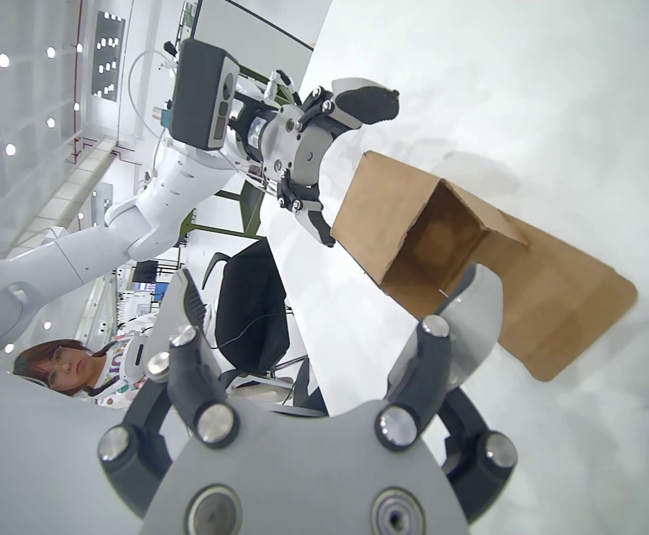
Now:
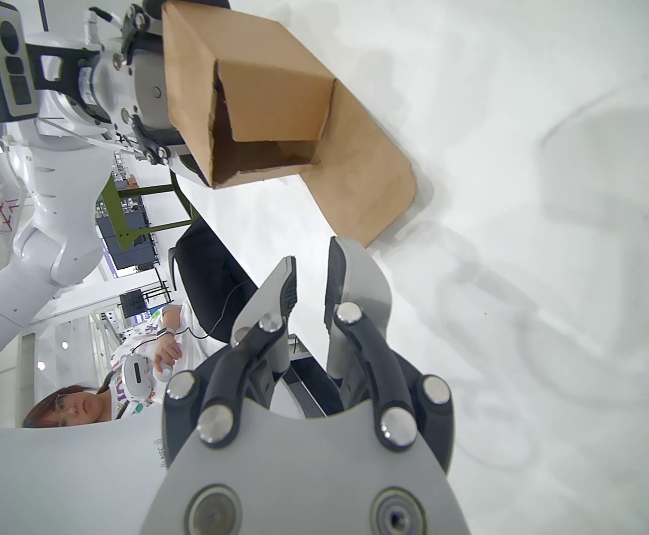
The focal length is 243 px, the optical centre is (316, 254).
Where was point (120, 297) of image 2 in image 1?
[139, 262]
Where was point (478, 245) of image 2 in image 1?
[555, 444]
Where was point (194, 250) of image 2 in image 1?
[246, 270]
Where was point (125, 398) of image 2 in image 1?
[117, 373]
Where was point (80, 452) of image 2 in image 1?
[93, 436]
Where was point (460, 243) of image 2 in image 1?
[541, 435]
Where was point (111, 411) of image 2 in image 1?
[98, 379]
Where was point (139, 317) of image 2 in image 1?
[143, 285]
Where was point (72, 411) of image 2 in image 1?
[65, 367]
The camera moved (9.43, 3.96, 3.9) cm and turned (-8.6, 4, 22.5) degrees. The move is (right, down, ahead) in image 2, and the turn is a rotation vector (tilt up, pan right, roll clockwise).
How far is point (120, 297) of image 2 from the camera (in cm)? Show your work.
Match in image 1: (139, 262)
Lens distortion: small
With the camera's turn undone = (139, 262) rotated by (8.6, -4, -22.5) degrees = (125, 299)
Disparity in x = 125 - 120 = 5 px, too small to triangulate
Depth ≈ 509.9 cm
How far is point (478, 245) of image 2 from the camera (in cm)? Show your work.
Match in image 1: (555, 444)
Lens distortion: too large to triangulate
Depth ≈ 12.0 cm
